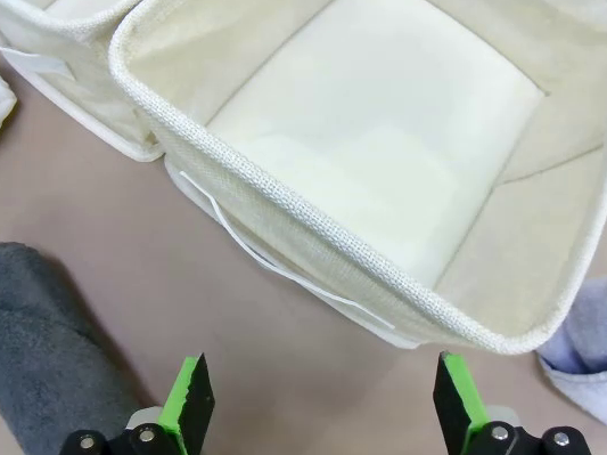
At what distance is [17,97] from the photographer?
0.277 metres

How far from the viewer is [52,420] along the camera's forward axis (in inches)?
6.49

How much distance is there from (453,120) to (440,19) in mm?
109

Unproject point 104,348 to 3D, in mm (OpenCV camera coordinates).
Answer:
(-132, 78, 243)

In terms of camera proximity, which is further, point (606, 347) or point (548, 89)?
point (548, 89)

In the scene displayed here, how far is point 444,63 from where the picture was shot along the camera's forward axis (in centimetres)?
32.3

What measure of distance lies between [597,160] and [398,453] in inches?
8.80

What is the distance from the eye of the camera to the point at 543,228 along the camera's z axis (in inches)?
7.57

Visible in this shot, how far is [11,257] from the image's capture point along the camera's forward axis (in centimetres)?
19.9

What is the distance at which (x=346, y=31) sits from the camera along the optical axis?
319 mm

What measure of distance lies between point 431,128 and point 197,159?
8.17 inches

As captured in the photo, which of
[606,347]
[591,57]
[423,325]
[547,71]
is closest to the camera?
[423,325]

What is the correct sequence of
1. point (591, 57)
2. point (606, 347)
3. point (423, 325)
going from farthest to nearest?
point (591, 57) > point (606, 347) > point (423, 325)

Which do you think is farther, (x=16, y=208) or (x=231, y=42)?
(x=16, y=208)

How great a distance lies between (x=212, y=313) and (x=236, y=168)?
145 millimetres

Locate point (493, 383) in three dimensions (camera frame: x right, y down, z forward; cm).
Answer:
(14.0, 11.3, 26.7)

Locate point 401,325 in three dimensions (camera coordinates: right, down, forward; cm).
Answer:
(4.9, 4.8, 19.8)

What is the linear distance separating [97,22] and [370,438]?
284mm

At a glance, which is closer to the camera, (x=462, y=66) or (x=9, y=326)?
(x=9, y=326)

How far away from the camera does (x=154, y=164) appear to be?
276mm

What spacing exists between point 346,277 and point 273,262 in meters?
0.089

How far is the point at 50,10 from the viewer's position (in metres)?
0.294

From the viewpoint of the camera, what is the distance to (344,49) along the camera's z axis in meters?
0.314
